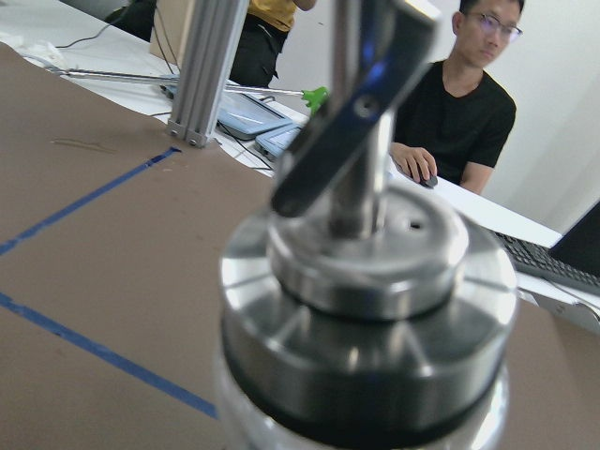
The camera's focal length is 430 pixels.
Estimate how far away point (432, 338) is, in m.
0.119
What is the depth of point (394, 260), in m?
0.122
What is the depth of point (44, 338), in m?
0.329
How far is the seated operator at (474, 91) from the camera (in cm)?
137.6
